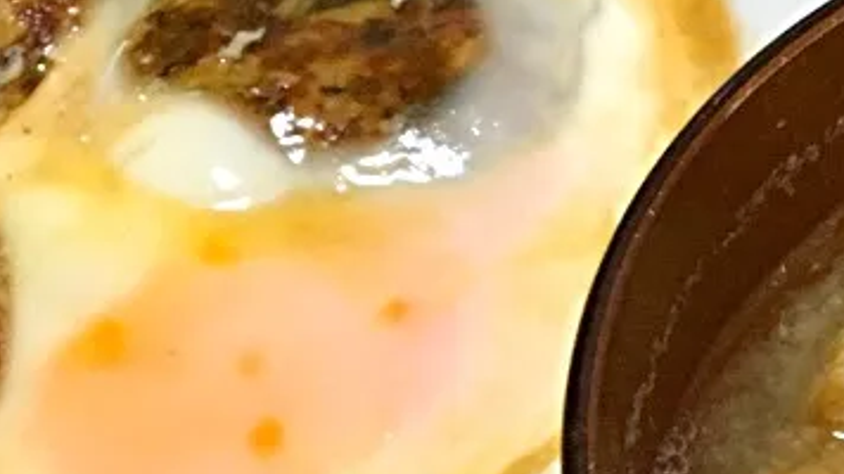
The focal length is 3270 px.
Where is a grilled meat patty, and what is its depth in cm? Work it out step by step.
Location: (311, 27)
Edge pixels: (136, 27), (482, 31)
Size in pixels = sqrt((482 - 136)**2 + (31 - 27)**2) = 346 px
Real size ~ 4.2 cm
Depth = focal length * real size / size in pixels = 3270 * 4.2 / 346 = 39.7 cm
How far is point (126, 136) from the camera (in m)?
0.386
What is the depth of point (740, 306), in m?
0.316
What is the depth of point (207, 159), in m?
0.381
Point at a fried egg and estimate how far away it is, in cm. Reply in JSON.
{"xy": [302, 268], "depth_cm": 37.1}
